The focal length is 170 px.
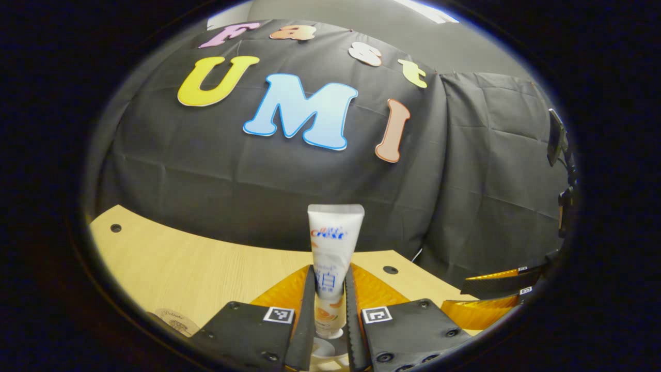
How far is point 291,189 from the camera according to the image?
607 millimetres

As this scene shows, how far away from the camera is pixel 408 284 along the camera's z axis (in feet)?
1.269

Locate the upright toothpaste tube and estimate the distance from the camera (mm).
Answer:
(333, 243), 92 mm

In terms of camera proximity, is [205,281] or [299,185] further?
[299,185]

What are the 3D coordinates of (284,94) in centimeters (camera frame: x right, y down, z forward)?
(-18.1, -43.8, 54.6)

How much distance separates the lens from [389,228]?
0.793 meters

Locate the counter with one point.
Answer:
[196,268]

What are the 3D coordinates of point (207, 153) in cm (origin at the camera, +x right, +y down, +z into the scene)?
(-45.9, -15.8, 48.0)

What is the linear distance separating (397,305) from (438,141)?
109.4cm

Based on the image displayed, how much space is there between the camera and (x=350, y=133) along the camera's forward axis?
65.1cm

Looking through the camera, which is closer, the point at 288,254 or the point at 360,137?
the point at 288,254

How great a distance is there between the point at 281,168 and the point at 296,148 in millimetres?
100

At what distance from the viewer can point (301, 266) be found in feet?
1.414

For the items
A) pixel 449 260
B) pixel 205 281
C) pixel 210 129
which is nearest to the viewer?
pixel 205 281

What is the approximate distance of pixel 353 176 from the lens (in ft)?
2.235

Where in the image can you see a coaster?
(178, 321)

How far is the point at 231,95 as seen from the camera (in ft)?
1.555

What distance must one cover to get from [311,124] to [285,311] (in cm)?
65.6

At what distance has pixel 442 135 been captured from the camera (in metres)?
0.842

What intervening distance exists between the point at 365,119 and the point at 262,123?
438 millimetres
